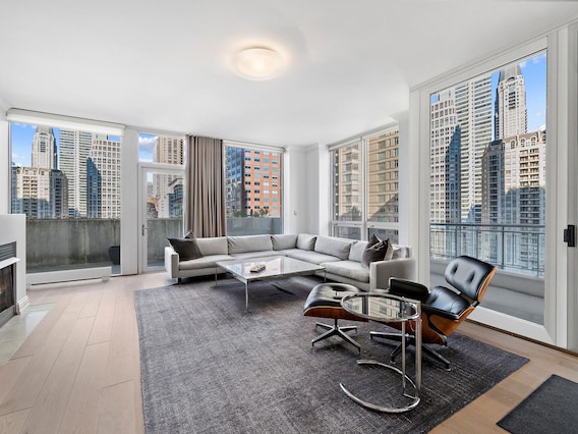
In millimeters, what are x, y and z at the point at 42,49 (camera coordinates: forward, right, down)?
(2558, -2390, -1621)

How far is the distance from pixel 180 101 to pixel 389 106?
3103 mm

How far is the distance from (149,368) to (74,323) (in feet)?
4.84

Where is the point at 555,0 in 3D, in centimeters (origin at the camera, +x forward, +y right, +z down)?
(219, 202, -165)

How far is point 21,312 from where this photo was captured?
3.12m

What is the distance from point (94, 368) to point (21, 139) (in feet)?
14.1

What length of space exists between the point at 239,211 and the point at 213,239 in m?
1.25

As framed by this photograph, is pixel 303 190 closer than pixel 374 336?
No

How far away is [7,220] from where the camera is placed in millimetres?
2912

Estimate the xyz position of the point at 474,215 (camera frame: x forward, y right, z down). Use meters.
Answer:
(3.48, 2.27, -0.02)

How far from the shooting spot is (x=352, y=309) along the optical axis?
6.47 feet

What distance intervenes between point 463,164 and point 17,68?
5262mm

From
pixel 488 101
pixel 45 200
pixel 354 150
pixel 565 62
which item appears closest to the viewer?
pixel 565 62

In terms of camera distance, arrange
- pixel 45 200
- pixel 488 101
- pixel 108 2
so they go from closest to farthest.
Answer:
pixel 108 2
pixel 488 101
pixel 45 200

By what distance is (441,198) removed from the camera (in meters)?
3.55

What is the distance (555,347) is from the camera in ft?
8.17

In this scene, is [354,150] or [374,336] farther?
[354,150]

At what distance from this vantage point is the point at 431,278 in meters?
3.66

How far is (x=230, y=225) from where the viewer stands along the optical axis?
6.23 m

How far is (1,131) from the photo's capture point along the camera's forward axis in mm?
3789

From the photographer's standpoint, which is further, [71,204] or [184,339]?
[71,204]

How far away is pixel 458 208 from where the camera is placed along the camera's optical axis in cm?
350

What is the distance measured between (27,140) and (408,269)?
6.20m
